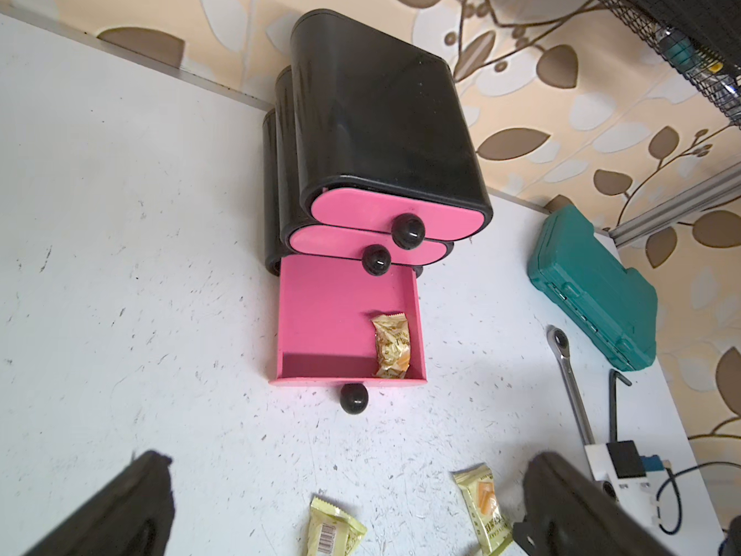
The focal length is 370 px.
the bottom drawer located at x=333, y=299 fingertip range	344 mm
the pale yellow cookie packet located at x=492, y=525 offset left or right of the gripper	156 mm to the right
lateral gap from the fingertips to the round black knob located at x=407, y=227	49 mm to the right
gripper advance to level with the round black knob located at x=407, y=227	245 mm
the pale yellow cookie packet located at x=492, y=525 depth along approach from fingertips	181 mm
